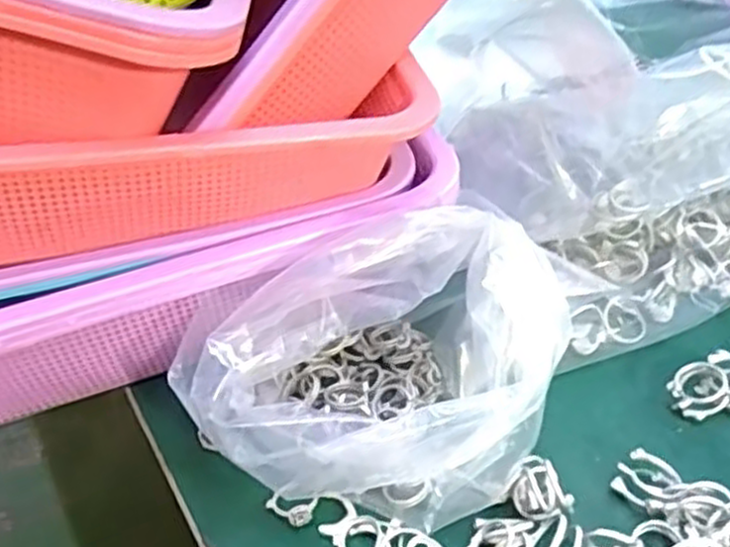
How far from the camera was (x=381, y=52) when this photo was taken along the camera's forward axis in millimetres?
373

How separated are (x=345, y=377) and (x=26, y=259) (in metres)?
0.162

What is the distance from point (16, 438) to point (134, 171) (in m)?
1.113

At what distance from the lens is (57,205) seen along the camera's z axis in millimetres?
336

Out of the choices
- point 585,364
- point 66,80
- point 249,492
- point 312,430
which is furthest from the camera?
point 585,364

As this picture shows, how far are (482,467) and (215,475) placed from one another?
12.8 cm

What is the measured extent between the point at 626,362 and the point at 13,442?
3.798 feet

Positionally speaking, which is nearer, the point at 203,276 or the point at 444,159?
the point at 203,276

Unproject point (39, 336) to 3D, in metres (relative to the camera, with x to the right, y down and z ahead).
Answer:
(-0.141, 0.027, 0.341)

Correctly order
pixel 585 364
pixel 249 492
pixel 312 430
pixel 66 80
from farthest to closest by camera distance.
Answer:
pixel 585 364 → pixel 249 492 → pixel 312 430 → pixel 66 80

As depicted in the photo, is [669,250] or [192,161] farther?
[669,250]

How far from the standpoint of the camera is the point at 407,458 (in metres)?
0.311

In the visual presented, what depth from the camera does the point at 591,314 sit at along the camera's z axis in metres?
0.412

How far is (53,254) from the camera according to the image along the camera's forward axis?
1.181 ft

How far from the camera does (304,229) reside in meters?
0.363

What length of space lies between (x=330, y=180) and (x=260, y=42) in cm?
7.8

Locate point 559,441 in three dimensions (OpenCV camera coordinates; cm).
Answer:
(9.2, 8.0, 37.3)

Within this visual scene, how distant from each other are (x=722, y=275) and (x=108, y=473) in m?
1.093

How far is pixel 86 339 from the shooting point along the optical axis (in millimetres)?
358

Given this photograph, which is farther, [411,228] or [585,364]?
[585,364]

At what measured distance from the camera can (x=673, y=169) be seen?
45.0cm

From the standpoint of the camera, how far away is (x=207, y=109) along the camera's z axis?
332 mm

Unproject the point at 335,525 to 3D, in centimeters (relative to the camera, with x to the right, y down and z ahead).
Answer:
(-1.3, 11.0, 34.3)
